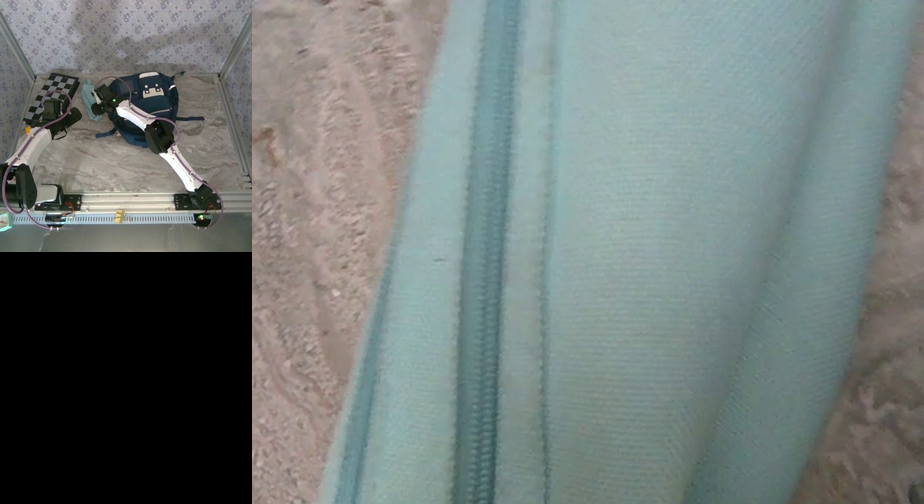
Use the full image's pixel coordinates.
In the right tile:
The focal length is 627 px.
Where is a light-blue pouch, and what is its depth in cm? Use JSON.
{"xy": [662, 245], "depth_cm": 8.3}
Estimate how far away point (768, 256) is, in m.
0.089
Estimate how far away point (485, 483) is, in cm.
9.4
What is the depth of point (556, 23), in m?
0.095
